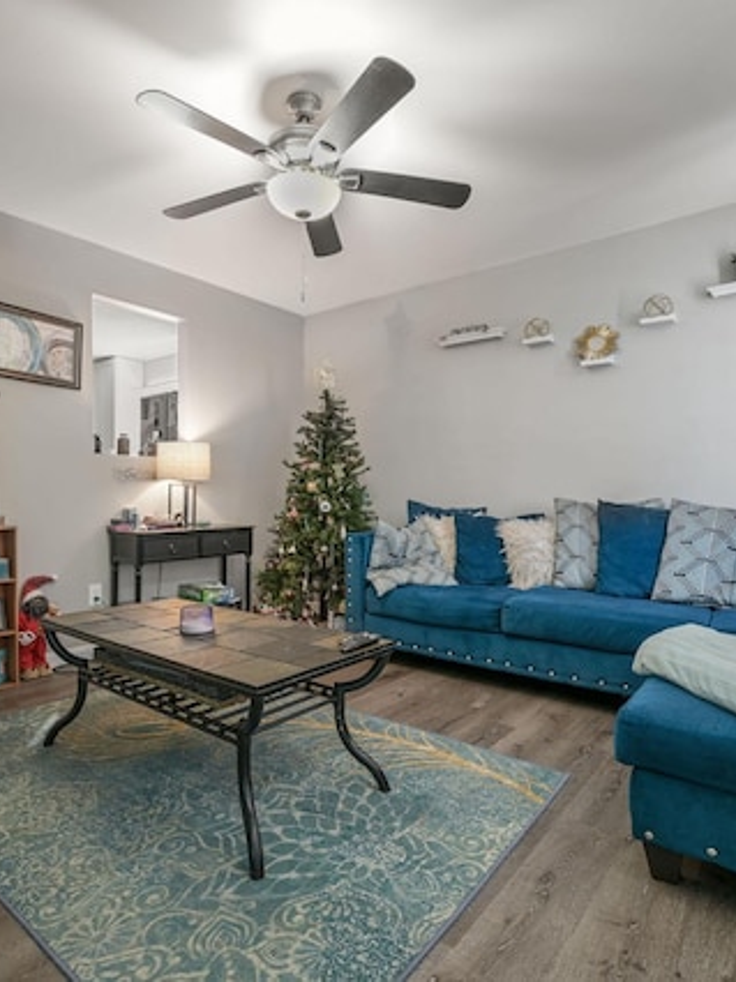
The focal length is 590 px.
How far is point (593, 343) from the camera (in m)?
3.746
